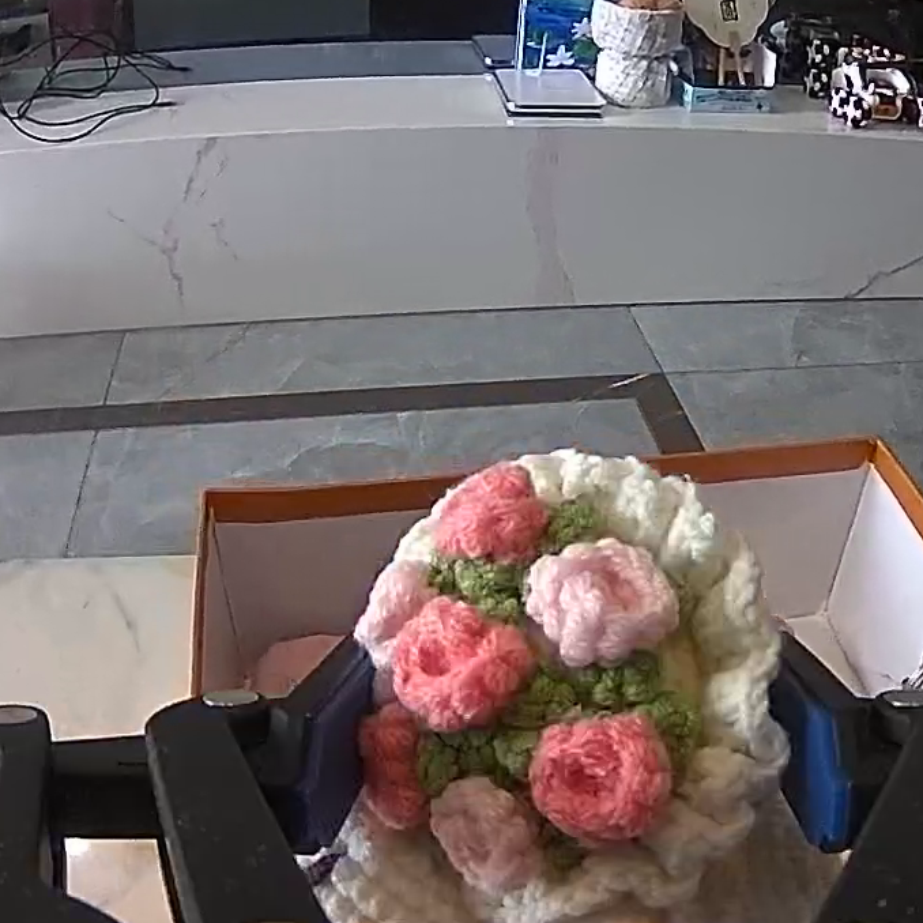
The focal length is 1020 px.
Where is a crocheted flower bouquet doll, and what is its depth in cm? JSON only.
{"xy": [567, 741], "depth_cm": 10.8}
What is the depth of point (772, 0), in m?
1.555
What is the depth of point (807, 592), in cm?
49.1
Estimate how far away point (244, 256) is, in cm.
142.2
